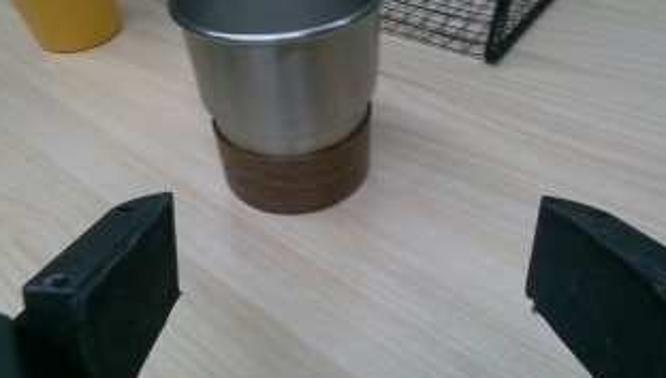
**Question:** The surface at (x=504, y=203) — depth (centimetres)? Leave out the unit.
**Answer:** 19.9

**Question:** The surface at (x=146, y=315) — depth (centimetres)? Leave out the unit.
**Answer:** 7.9

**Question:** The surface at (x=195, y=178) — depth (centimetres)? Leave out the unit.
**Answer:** 21.5

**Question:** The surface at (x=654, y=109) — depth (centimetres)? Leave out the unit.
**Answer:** 24.1

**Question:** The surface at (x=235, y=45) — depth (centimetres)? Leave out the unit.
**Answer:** 13.9

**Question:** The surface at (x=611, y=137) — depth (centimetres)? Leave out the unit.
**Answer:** 22.7

